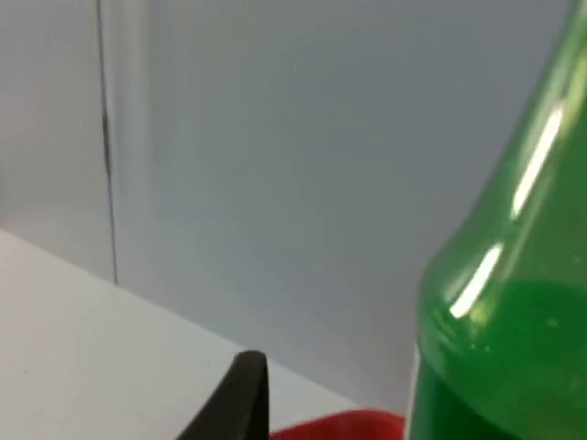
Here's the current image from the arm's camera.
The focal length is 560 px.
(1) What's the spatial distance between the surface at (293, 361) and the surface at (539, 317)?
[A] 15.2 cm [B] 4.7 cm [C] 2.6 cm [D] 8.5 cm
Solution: [A] 15.2 cm
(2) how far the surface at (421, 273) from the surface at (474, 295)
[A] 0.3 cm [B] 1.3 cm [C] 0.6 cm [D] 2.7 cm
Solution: [D] 2.7 cm
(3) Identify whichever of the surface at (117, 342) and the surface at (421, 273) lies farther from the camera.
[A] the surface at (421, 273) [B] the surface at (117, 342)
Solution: [B] the surface at (117, 342)
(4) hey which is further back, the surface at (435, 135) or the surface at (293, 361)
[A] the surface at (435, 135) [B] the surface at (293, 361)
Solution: [B] the surface at (293, 361)
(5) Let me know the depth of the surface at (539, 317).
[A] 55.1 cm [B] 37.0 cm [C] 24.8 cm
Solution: [C] 24.8 cm
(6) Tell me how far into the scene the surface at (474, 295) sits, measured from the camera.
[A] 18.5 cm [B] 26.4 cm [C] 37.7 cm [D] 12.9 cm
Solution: [B] 26.4 cm
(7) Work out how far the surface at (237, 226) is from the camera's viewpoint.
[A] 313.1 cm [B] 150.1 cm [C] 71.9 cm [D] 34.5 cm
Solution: [D] 34.5 cm
